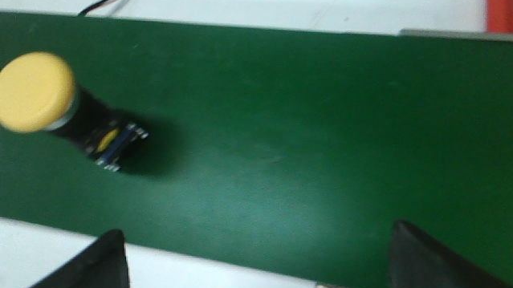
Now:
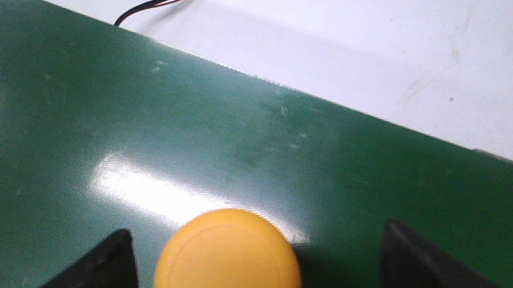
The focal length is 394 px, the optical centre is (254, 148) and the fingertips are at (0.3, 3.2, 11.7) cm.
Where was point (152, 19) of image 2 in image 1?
[108, 14]
